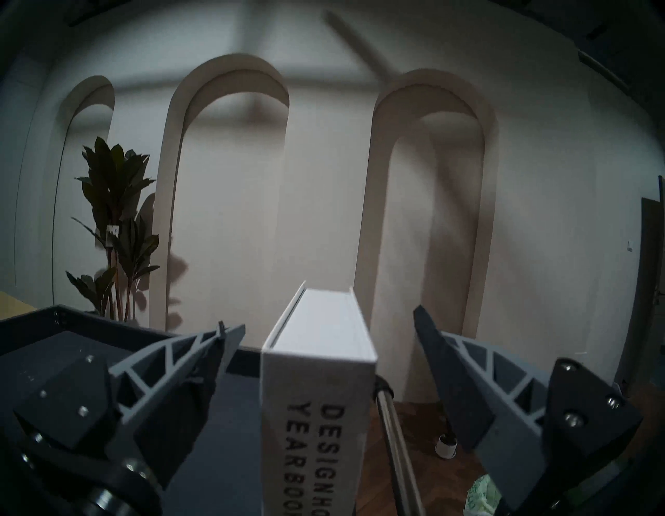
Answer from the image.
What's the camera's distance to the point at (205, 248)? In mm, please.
1686 mm from the camera.
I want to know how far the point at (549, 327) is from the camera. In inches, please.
I'd estimate 56.5 in.
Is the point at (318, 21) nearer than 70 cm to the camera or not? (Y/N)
N
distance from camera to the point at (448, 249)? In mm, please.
Depth: 1630 mm.
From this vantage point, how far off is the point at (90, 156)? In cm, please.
Depth: 112.6 cm.
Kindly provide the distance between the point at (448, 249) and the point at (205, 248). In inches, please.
~64.1 in
